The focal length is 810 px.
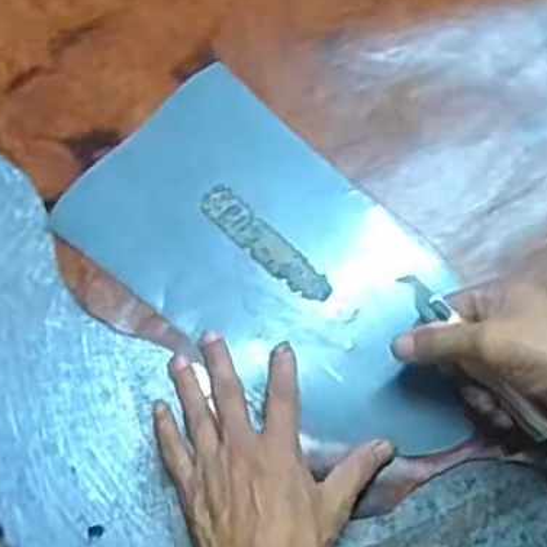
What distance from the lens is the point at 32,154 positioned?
0.577 m

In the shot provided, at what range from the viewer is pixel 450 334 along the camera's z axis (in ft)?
1.492

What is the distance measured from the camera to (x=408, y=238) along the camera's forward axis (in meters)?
0.549

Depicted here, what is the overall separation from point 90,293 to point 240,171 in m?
0.132

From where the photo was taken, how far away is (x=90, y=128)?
58.1cm

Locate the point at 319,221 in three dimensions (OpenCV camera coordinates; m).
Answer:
(0.032, -0.036, 0.555)

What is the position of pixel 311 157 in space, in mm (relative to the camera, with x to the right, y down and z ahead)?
(27, -82, 572)

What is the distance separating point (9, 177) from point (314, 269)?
0.734 ft

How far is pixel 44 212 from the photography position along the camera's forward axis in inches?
22.25

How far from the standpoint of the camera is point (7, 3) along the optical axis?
0.616 m

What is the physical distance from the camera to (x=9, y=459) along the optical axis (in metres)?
0.511

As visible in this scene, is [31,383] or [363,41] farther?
[363,41]

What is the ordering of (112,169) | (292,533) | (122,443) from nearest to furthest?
1. (292,533)
2. (122,443)
3. (112,169)

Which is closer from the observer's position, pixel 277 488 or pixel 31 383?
pixel 277 488

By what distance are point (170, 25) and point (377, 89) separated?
16.3 centimetres

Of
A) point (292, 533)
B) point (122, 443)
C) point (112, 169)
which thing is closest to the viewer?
point (292, 533)

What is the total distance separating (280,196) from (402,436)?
181mm

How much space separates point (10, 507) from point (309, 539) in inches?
7.51

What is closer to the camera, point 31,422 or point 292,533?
point 292,533

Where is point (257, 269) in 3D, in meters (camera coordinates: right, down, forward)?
(-0.011, -0.003, 0.547)

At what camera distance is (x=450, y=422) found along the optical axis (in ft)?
1.698

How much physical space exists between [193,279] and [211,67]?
0.535 feet

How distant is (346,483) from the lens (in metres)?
0.477
